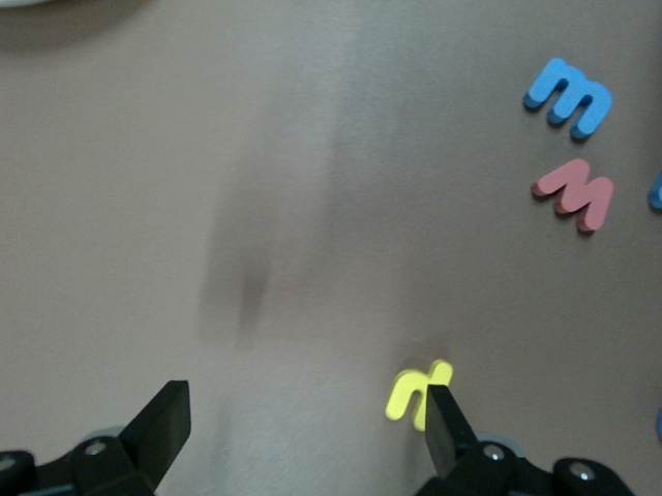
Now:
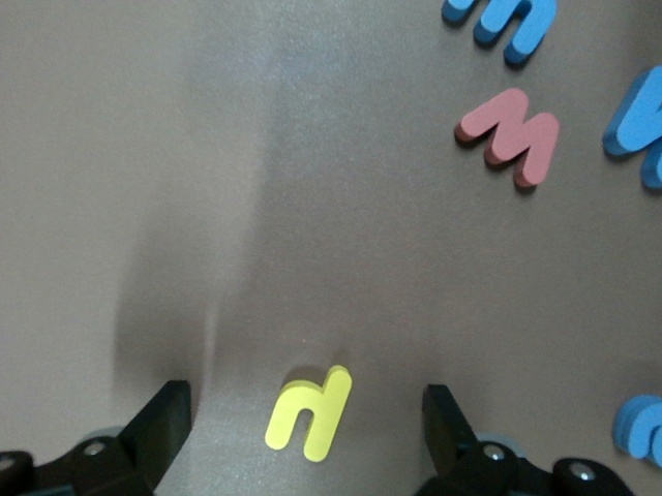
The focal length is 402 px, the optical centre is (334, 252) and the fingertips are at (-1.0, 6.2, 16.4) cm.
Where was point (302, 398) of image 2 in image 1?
[414, 382]
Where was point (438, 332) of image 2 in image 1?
[517, 337]
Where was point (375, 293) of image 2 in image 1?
[467, 308]
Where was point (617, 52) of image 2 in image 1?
[659, 131]
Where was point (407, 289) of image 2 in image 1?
[492, 305]
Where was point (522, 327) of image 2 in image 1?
[582, 337]
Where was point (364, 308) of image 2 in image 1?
[459, 318]
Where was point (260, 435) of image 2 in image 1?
[380, 409]
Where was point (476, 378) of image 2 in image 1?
[547, 373]
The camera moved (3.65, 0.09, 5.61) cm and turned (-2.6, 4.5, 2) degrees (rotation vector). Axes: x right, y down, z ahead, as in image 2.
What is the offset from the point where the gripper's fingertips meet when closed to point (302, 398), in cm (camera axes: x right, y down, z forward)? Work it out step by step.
Match in image 1: (414, 382)
Lens distortion: small
With the camera's turn undone = (414, 382) rotated by (2.6, -4.5, -2) degrees = (385, 358)
Disparity in x = 385 - 302 = 83 px
Pixels from centre = 385 - 334 = 51 px
Depth = (focal length * move right - pixels from centre * move ahead) / disparity = (402 * 3.65 - 51 * 5.61) / 83 = (1467.3 - 286.11) / 83 = 1181.19 / 83 = 14.2 cm
Right of the camera = (x - centre x) * depth / focal length = (302 - 334) * 14.2 / 402 = -1.1 cm
Down from the camera = (y - centre y) * depth / focal length = (398 - 252) * 14.2 / 402 = 5.2 cm
Offset = (right, down, depth) - fingertips = (-1.1, 5.2, 14.2) - (-1.0, 6.2, 16.4) = (-0.1, -1.0, -2.2) cm
If I closed now, would that point be between the fingertips? maybe
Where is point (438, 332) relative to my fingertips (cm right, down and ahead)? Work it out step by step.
Match in image 1: (517, 337)
Lens distortion: small
With the camera's turn undone = (517, 337) rotated by (2.6, -4.5, -2) degrees = (481, 310)
Disparity in x = 481 - 438 = 43 px
Pixels from centre = 481 - 334 = 147 px
Depth = (focal length * move right - pixels from centre * move ahead) / disparity = (402 * 3.65 - 147 * 5.61) / 43 = (1467.3 - 824.67) / 43 = 642.63 / 43 = 14.9 cm
Right of the camera = (x - centre x) * depth / focal length = (438 - 334) * 14.9 / 402 = 3.9 cm
Down from the camera = (y - centre y) * depth / focal length = (332 - 252) * 14.9 / 402 = 3.0 cm
Offset = (right, down, depth) - fingertips = (3.9, 3.0, 14.9) - (-1.0, 6.2, 16.4) = (4.9, -3.2, -1.5) cm
If I closed now, would that point be between the fingertips? no
